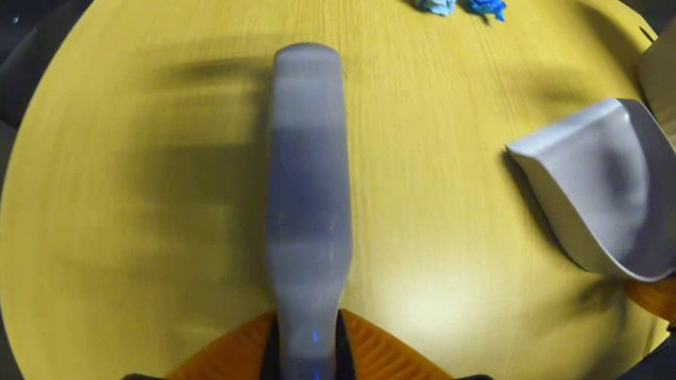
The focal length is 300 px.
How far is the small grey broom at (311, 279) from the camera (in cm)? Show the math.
True size ≈ 3.1 cm
Edge pixels: (269, 279), (346, 279)
Apparent size = 346 - 269 = 77 px
Depth = focal length * true size / apparent size = 300 * 3.1 / 77 = 12.1 cm
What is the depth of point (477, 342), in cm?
14.4
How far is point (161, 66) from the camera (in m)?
0.20
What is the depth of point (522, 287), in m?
0.15
